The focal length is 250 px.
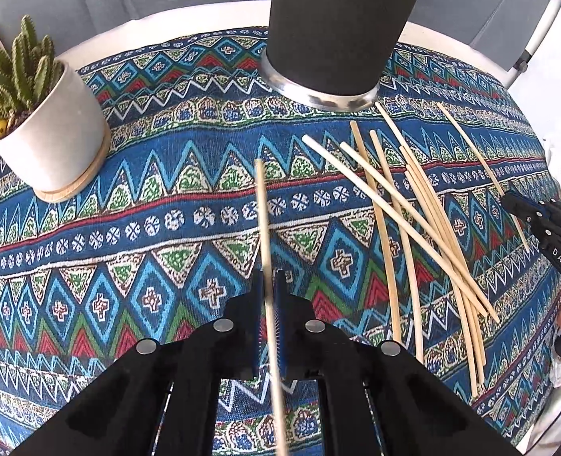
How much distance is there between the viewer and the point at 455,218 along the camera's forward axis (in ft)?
0.53

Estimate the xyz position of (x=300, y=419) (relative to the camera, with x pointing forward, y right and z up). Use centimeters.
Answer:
(10.6, 1.3, -10.6)

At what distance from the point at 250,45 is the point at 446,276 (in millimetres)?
270

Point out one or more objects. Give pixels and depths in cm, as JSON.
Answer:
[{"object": "cup", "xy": [341, 21], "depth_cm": 11.0}, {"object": "patterned cloth", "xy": [127, 261], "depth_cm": 12.2}]

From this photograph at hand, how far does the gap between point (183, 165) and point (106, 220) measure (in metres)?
0.06

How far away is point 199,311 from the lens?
0.393 ft

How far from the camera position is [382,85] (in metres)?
0.20

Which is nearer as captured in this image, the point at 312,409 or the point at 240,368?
the point at 240,368

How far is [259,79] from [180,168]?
107 millimetres

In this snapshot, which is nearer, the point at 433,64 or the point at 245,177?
the point at 245,177

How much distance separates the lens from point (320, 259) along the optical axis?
137mm

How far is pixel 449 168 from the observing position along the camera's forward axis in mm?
178

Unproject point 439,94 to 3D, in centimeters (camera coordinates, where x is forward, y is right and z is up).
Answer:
(21.5, 19.2, 15.5)

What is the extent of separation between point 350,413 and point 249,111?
18.2 centimetres

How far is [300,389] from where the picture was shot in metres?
0.11

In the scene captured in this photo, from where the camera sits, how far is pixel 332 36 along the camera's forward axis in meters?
0.12

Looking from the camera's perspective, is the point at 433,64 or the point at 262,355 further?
the point at 433,64

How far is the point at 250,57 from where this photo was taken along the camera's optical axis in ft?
0.63
